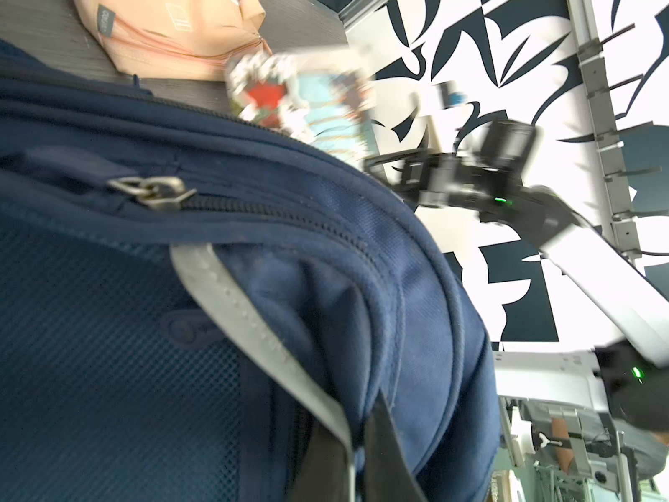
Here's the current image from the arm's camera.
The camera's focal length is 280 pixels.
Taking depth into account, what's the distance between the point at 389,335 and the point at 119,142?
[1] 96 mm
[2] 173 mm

[1]

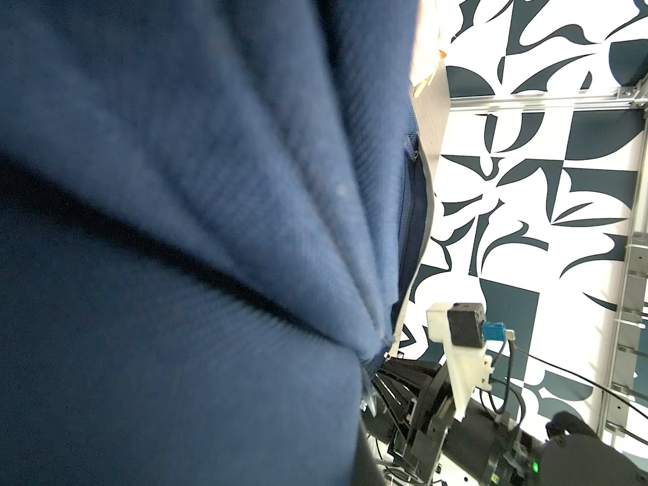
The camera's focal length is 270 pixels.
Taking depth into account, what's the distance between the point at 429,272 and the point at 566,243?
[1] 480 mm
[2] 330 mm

[2]

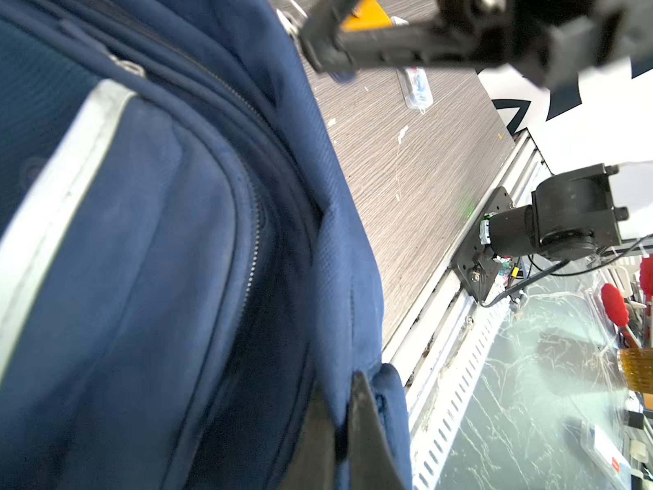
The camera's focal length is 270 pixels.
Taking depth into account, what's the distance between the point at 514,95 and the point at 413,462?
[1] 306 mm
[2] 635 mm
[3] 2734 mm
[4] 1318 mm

[2]

